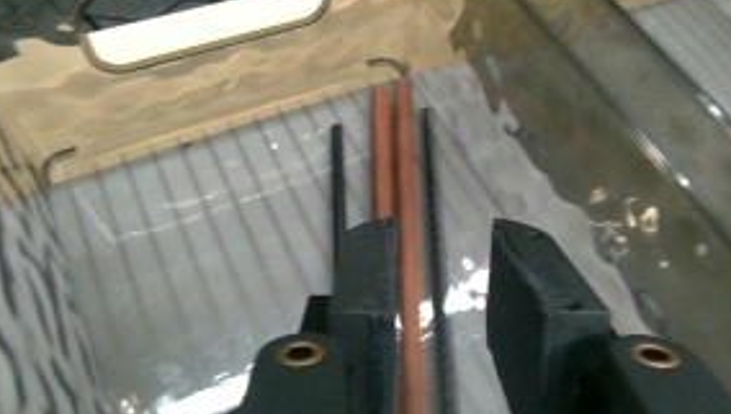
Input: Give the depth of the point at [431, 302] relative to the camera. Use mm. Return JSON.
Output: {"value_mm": 189}
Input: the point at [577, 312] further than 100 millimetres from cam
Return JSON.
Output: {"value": false}
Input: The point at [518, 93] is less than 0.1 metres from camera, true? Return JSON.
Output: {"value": false}
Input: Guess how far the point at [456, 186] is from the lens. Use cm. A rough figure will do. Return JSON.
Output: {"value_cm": 21}
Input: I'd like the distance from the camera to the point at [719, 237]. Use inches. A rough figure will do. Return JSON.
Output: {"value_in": 5}
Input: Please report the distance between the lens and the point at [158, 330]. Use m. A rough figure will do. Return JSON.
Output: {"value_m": 0.18}
